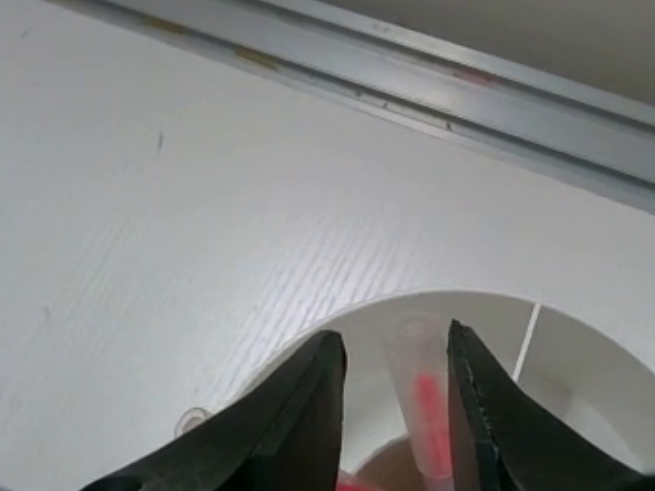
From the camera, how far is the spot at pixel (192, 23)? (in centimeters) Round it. 41 centimeters.
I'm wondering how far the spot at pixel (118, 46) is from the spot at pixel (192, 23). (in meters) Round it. 0.04 meters.
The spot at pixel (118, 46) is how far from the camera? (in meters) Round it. 0.39 meters.
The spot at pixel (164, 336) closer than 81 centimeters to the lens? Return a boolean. True
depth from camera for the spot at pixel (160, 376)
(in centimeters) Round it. 32 centimeters.
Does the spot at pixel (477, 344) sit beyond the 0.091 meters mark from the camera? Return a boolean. True
